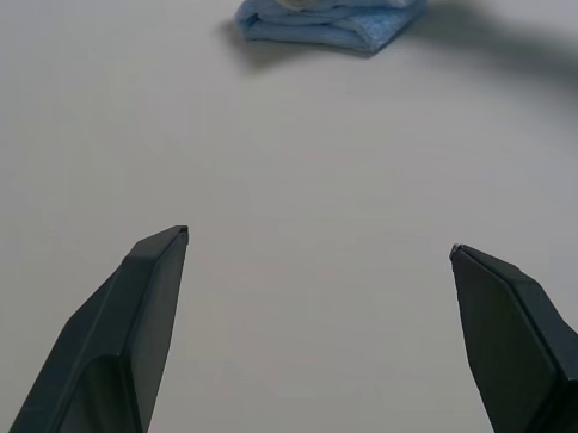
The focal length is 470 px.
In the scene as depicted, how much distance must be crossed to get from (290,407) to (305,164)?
0.165 m

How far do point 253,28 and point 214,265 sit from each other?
24.5 centimetres

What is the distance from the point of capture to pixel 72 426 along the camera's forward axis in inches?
2.71

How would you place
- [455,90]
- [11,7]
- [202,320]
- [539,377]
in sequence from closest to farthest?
[539,377] → [202,320] → [455,90] → [11,7]

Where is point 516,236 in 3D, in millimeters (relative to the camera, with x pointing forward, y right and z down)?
(249, 119, 11)

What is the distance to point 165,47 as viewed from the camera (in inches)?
18.15

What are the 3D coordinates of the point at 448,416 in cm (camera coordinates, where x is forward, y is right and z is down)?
(18.8, 6.4, 8.1)

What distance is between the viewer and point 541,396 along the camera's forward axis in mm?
82

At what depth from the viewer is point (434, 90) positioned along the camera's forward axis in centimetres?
35.1

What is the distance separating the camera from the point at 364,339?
8.71 inches

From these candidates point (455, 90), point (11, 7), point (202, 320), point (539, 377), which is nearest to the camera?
point (539, 377)

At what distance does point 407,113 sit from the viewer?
0.337 meters

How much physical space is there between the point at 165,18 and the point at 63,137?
0.642ft

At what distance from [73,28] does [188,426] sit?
1.593ft

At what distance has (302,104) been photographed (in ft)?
1.201

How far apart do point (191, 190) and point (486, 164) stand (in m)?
0.190

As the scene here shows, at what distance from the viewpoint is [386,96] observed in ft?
1.167

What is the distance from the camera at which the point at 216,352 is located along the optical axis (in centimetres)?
23.3

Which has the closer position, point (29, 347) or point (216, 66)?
point (29, 347)

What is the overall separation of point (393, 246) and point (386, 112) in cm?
12.5

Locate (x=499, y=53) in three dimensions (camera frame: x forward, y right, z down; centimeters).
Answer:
(36.7, 16.2, -12.6)

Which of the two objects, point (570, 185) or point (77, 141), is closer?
point (570, 185)
